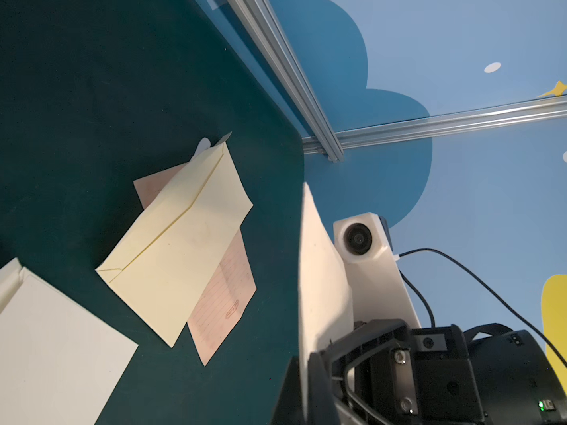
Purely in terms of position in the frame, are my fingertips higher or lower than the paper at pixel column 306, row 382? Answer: Higher
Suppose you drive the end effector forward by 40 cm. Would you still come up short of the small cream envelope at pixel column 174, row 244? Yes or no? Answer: No
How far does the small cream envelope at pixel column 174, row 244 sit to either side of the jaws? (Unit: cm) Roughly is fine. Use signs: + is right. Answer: -13
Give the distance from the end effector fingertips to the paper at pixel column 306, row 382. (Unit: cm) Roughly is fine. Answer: 2
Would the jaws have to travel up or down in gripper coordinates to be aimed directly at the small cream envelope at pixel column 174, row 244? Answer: down
